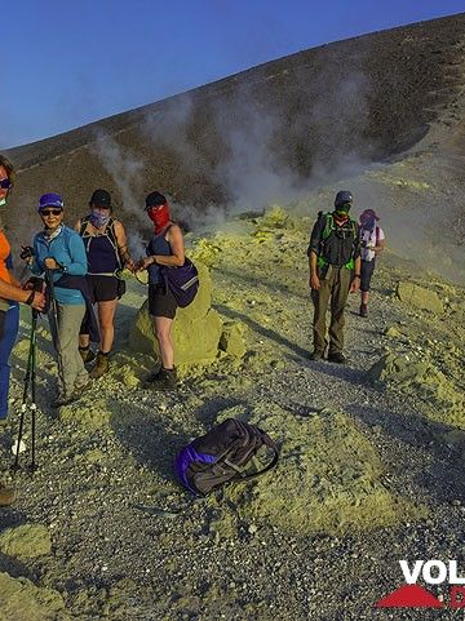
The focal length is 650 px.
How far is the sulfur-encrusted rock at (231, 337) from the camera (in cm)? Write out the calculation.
Endpoints: (233, 321), (233, 358)
Real size ~ 35.2 cm
Apparent size = 358 - 321 = 37 px
Depth = focal length * real size / apparent size = 650 * 35.2 / 37 = 618.4 cm
